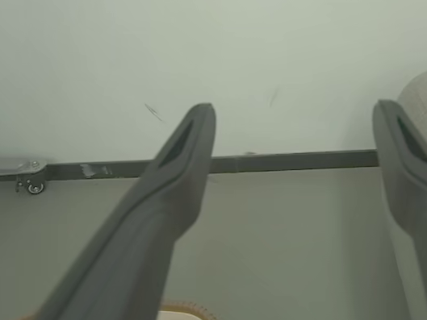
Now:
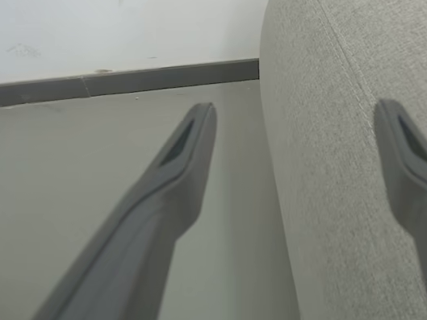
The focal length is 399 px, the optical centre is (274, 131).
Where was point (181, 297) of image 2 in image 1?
out of view
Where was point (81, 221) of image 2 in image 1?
[234, 265]
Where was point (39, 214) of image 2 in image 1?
[204, 256]
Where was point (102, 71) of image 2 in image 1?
[250, 152]
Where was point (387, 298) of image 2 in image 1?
out of view
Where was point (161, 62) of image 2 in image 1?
[293, 148]
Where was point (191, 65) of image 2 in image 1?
[316, 151]
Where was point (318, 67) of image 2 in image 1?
out of view
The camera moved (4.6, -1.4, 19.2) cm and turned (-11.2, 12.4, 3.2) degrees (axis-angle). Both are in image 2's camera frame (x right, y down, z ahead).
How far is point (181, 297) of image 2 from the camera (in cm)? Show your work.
Same point in image 1: out of view, so can't triangulate
Depth by eye ~ 49.6 cm
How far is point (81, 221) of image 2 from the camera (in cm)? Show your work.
Same point in image 1: (234, 265)
Lens distortion: small
Without the rotation = (234, 265) rotated by (11.2, -12.4, -3.2) degrees = (153, 191)
Disparity in x = 153 - 81 = 72 px
Pixels from centre = 153 - 274 = -121 px
Depth = (focal length * move right - pixels from centre * move ahead) / disparity = (399 * 4.6 - (-121) * 19.2) / 72 = (1835.4 - (-2323.2)) / 72 = 4158.6 / 72 = 57.8 cm
